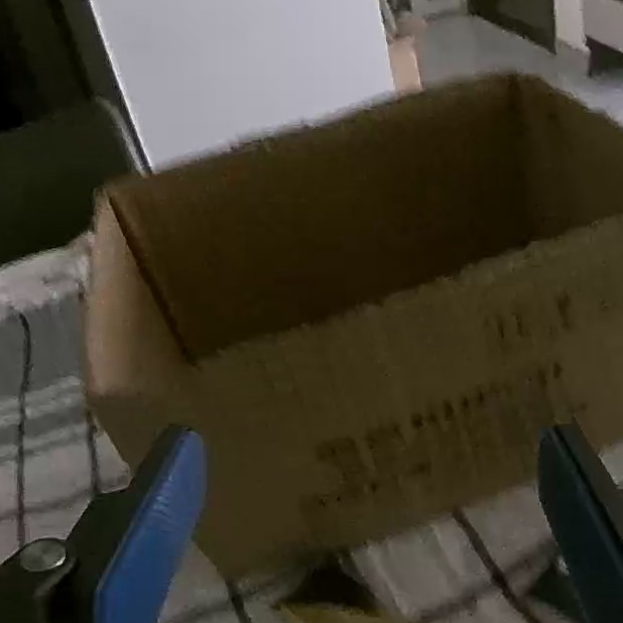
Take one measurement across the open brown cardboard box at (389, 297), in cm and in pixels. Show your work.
Actual size ≈ 20.2 cm
Endpoints: (334, 117), (454, 511)
Size in pixels = √((454 − 334)² + (511 − 117)²) = 412 px
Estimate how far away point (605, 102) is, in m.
2.19
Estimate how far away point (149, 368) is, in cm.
26.4
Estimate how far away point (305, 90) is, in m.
1.35
